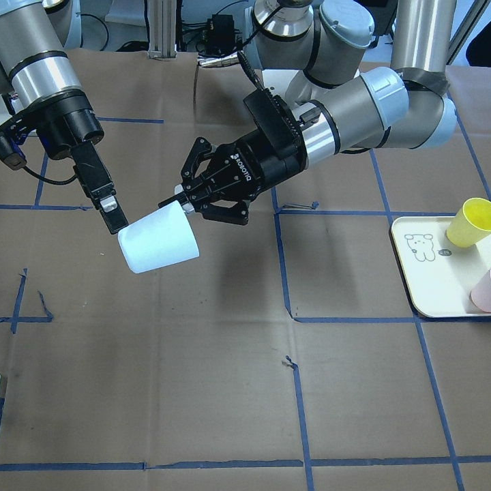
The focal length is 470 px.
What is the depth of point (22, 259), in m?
0.903
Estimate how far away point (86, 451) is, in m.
0.738
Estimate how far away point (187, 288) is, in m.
0.883
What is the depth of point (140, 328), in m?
0.839
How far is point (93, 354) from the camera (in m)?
0.820
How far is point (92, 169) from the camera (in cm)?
52.2
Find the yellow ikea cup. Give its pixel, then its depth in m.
(477, 218), 0.944 m
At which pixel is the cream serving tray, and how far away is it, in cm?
(442, 275), 92.3 cm
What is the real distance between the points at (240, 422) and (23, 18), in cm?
65.0
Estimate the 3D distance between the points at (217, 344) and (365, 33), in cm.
66.6
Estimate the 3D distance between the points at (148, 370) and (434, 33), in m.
0.663
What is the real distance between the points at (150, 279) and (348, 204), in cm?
44.6
